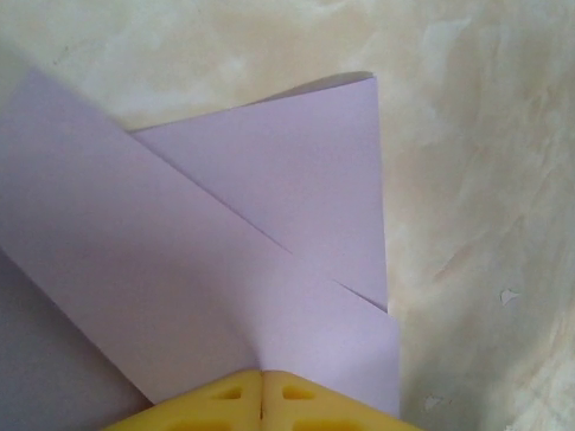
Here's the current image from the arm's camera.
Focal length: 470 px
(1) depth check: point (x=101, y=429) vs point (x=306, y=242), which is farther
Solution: point (x=306, y=242)
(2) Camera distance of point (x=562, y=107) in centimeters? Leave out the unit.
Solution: 17.6
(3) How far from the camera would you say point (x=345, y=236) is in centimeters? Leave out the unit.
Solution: 10.3
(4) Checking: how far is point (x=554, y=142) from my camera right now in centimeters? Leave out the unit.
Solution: 17.7
